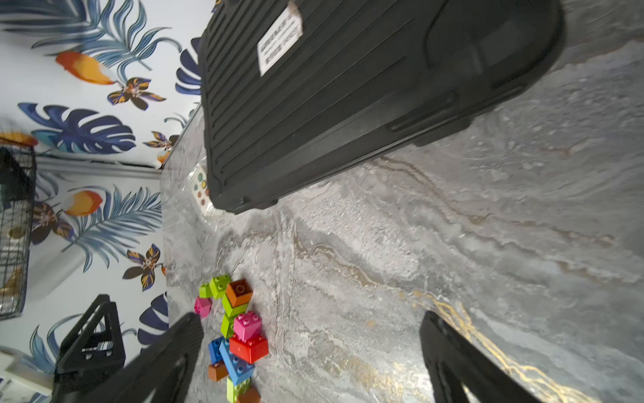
In a straight line, how far is the lime green brick at (235, 311) from the fingertips? Use a full sentence. -> From the end effector fingertips to the lime green brick at (235, 311) it is 0.329 m.
If the end effector wanted to touch the black case at (387, 76), how should it shift along each of its own axes? Use a full sentence. -> The arm brings its fingertips to the black case at (387, 76) by translating the gripper 0.048 m to the right, 0.088 m up and 0.101 m forward.
The orange brick at (238, 290), relative to the gripper: left side or right side? Use a full sentence. -> To bring the tool in line with the orange brick at (238, 290), nudge it left.
